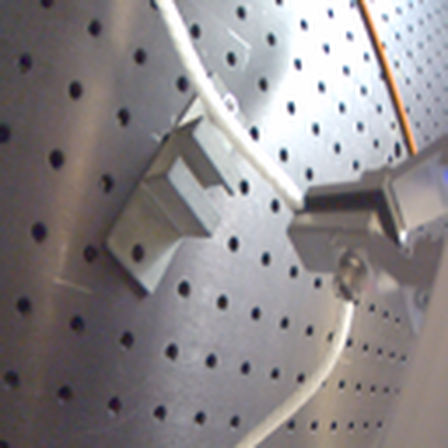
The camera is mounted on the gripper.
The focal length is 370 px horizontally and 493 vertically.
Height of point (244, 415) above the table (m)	0.000
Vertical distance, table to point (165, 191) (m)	0.018
